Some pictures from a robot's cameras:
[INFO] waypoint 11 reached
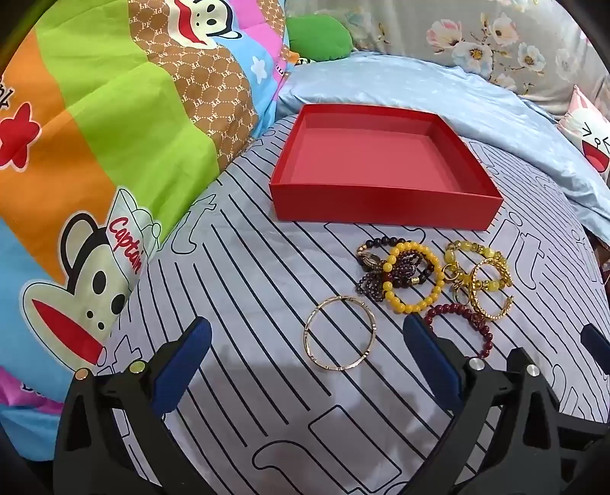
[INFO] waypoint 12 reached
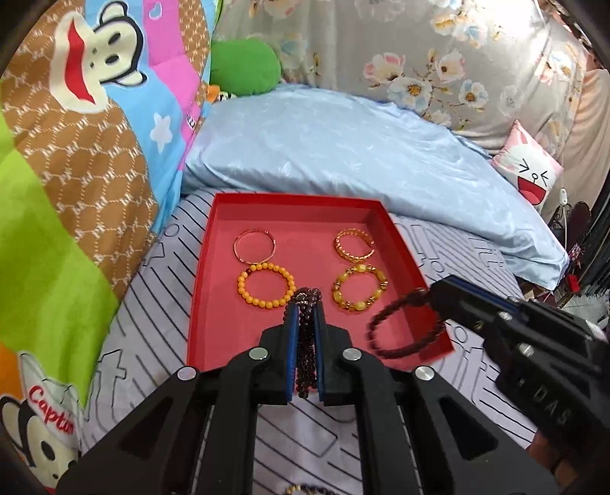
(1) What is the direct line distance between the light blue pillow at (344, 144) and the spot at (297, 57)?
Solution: ~672 millimetres
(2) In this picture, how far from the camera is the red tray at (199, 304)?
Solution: ~201 millimetres
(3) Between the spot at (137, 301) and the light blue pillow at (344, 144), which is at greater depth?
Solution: the light blue pillow at (344, 144)
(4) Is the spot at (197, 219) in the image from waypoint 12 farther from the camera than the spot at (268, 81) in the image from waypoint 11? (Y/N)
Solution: N
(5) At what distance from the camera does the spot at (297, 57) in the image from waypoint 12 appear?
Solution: ~781 millimetres
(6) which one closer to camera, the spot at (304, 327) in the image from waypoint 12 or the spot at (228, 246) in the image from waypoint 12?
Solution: the spot at (304, 327) in the image from waypoint 12
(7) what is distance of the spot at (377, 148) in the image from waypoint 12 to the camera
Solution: ~537 millimetres
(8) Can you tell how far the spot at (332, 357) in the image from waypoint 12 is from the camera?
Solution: ~78 millimetres
